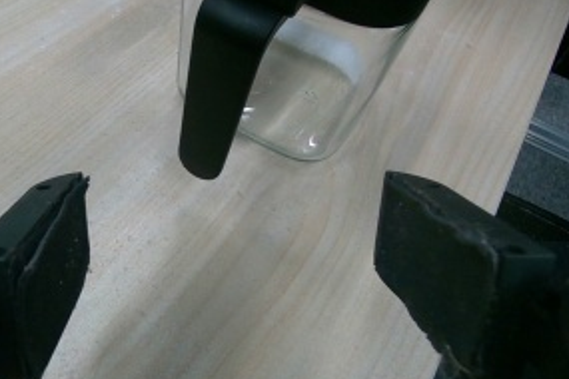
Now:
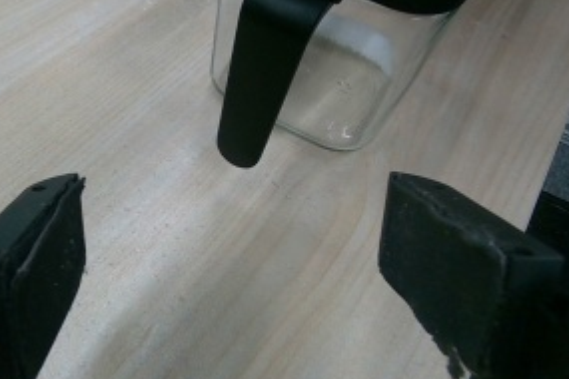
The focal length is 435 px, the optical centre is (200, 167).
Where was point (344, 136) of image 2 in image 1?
[310, 146]
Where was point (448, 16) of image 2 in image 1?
[405, 29]
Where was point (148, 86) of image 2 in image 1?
[114, 95]
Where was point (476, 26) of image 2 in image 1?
[442, 36]
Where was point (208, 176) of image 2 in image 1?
[173, 187]
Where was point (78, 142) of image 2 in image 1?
[41, 153]
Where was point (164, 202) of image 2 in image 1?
[127, 214]
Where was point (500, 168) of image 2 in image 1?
[463, 177]
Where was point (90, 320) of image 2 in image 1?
hidden
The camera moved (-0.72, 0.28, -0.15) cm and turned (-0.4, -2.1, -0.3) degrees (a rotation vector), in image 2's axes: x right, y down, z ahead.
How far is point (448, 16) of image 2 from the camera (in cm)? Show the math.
Match in image 1: (405, 29)
Lens distortion: small
Corrected for the turn = (405, 29) rotated by (0.4, 2.1, 0.3) degrees = (426, 24)
Disparity in x = 426 - 448 = -22 px
Pixels from centre = 426 - 200 = 226 px
Depth = (focal length × move right - pixels from centre × move ahead) / disparity = (435 × (-0.72) - 226 × (-0.15)) / (-22) = (-313.2 - (-33.9)) / (-22) = -279.3 / (-22) = 12.7 cm
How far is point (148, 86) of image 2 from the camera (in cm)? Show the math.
Match in image 1: (114, 95)
Lens distortion: small
Corrected for the turn = (114, 95) rotated by (0.4, 2.1, 0.3) degrees = (131, 92)
Disparity in x = 131 - 148 = -17 px
Pixels from centre = 131 - 200 = -69 px
Depth = (focal length × move right - pixels from centre × move ahead) / disparity = (435 × (-0.72) - (-69) × (-0.15)) / (-17) = (-313.2 - 10.35) / (-17) = -323.55 / (-17) = 19.0 cm
